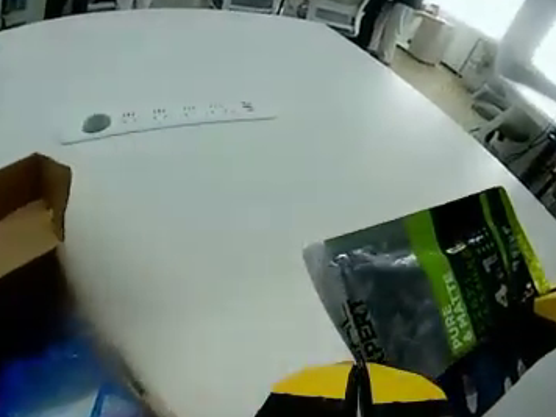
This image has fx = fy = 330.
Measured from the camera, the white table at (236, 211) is 12.3 inches away.
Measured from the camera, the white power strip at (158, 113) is 15.6 inches away.
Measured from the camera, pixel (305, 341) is 9.3 inches away.
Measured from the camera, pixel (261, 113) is 17.6 inches away.
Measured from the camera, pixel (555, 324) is 5.7 inches away.
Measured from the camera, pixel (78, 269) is 9.1 inches away.
